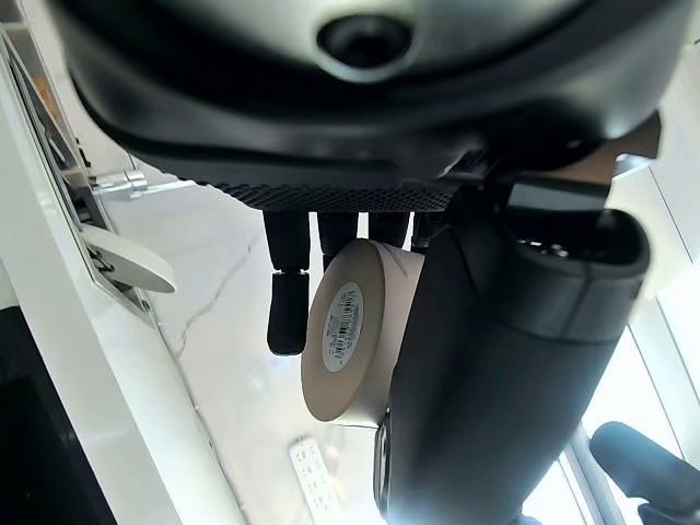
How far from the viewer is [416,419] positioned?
0.07 m

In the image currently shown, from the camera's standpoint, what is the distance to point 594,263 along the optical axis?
0.165ft

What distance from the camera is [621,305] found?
0.05 metres

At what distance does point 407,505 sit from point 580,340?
2.25 inches

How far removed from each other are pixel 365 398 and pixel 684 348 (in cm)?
125.7

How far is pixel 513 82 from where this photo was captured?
4.4cm

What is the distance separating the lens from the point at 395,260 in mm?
110

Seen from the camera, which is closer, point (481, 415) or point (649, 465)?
point (481, 415)

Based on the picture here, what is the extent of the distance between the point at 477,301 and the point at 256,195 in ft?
0.21

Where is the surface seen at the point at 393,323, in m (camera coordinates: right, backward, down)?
(0.008, -0.100, 0.014)

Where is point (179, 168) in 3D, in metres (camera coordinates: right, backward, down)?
(-0.035, -0.062, -0.020)

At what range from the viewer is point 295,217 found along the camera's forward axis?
0.455 feet

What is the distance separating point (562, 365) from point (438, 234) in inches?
1.24

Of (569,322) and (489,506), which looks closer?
(569,322)

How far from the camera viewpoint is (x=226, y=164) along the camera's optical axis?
6.0cm

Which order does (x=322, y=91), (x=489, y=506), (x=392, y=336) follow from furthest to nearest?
(x=392, y=336), (x=489, y=506), (x=322, y=91)

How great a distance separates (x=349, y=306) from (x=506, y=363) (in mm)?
69

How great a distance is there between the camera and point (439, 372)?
2.50 inches

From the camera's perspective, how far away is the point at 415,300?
0.07 metres

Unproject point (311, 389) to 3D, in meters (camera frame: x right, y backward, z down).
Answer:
(-0.021, -0.126, 0.043)

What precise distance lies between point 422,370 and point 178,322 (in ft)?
2.57

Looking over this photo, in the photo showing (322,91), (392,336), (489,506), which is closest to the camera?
(322,91)

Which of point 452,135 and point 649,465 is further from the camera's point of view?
point 649,465
